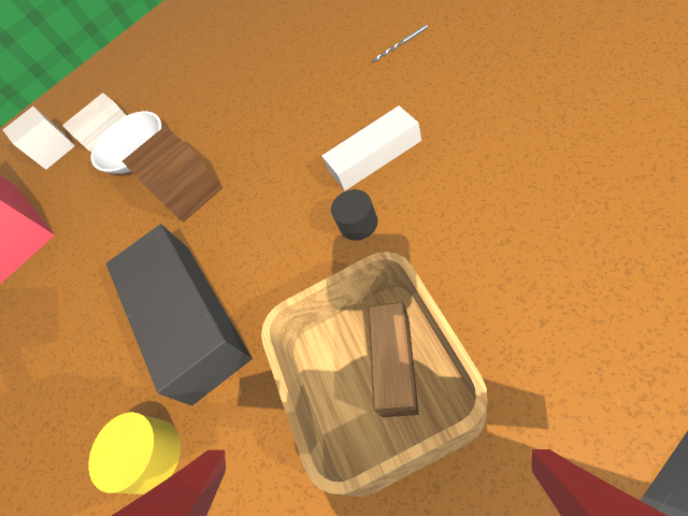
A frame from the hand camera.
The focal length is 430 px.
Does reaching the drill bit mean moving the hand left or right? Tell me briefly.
Pretty sure it's right.
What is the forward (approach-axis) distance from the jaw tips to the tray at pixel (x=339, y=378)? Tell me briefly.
Something like 13.9 cm.
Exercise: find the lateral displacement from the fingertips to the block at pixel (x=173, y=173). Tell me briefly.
Probably 15.1 cm left.
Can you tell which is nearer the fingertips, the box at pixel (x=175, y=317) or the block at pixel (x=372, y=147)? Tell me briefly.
The box is the closer one.
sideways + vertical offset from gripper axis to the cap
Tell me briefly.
That's 0.4 cm left and 7.5 cm up.
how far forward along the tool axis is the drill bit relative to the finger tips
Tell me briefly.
31.8 cm forward.
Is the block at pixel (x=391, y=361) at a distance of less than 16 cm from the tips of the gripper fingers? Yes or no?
Yes.
